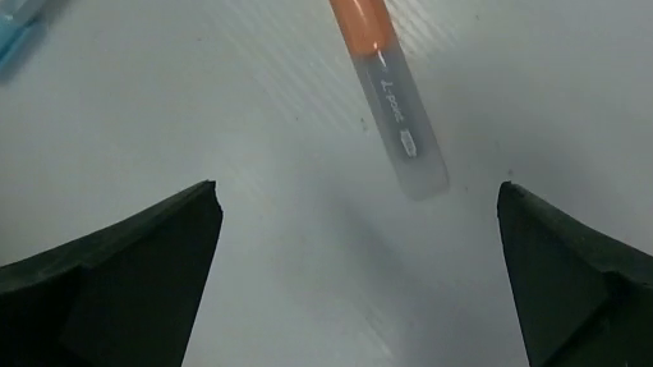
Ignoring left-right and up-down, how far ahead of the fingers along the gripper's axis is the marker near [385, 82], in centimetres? 9.3 cm
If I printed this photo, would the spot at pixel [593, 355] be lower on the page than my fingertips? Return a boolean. true
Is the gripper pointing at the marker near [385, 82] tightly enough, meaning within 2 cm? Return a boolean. false
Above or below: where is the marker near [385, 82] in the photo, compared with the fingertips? above
